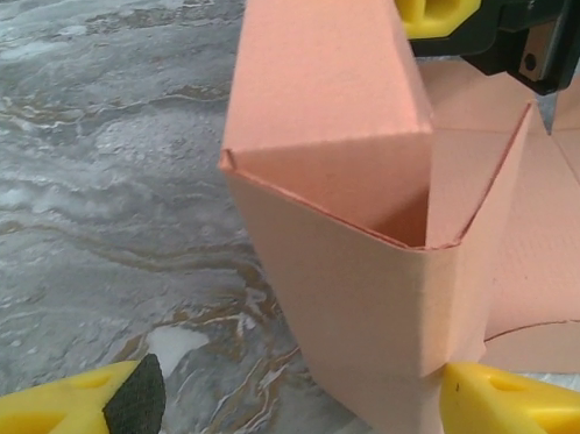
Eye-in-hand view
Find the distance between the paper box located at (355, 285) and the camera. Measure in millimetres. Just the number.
81
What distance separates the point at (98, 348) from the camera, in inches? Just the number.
6.3
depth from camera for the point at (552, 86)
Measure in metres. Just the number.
0.162
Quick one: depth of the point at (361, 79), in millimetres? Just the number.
85
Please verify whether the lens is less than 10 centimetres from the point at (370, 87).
Yes.
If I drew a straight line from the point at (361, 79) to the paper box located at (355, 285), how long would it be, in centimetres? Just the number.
3.8
